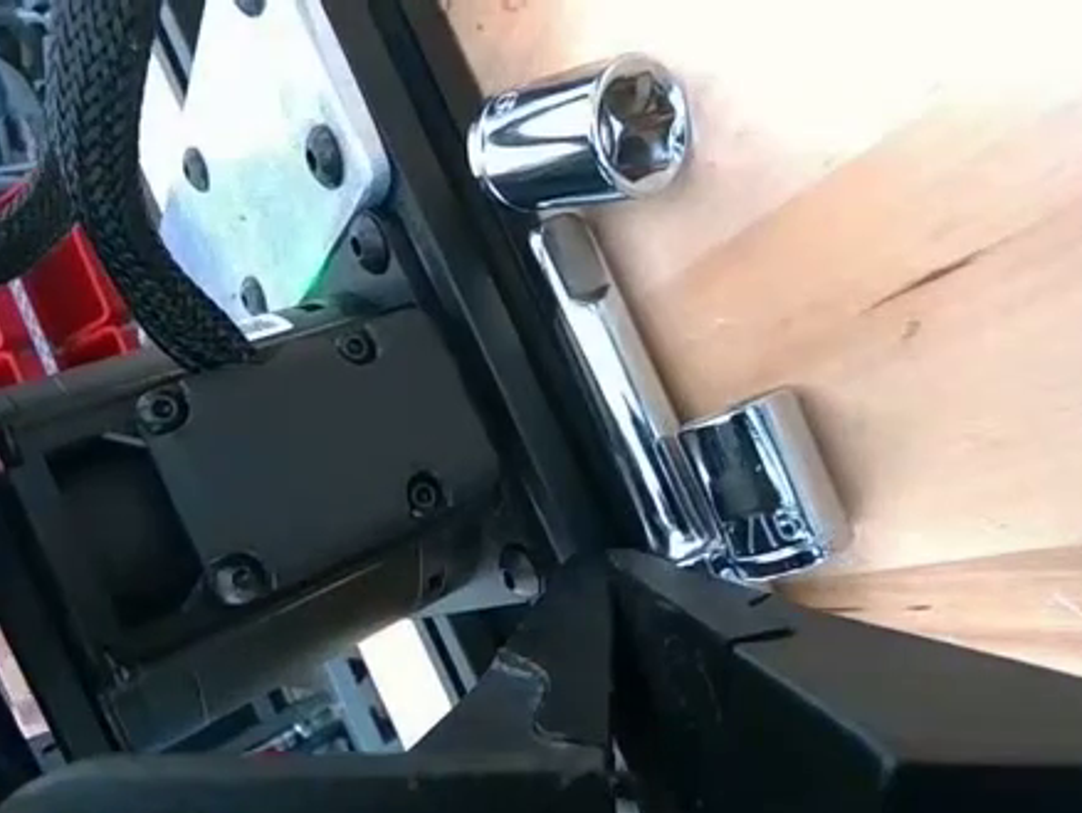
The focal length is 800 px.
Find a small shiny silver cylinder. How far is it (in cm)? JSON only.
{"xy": [579, 139], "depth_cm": 9.8}
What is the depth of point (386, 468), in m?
0.104
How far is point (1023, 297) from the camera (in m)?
0.074
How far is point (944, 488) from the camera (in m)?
0.087
